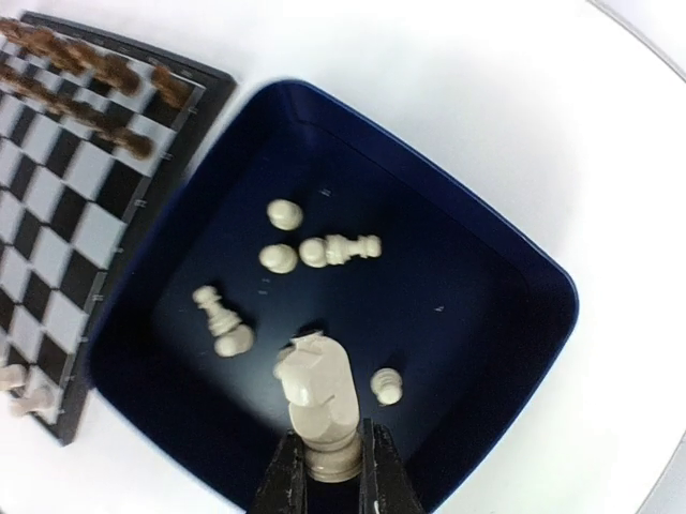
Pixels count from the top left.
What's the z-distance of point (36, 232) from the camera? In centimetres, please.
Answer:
19.8 cm
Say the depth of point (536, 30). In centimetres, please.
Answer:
20.8 cm
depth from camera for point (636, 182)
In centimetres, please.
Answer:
20.1 cm
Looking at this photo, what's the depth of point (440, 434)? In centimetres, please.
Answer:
19.0 cm
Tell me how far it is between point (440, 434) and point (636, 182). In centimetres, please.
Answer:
22.1 cm
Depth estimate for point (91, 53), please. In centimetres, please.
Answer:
17.3 cm
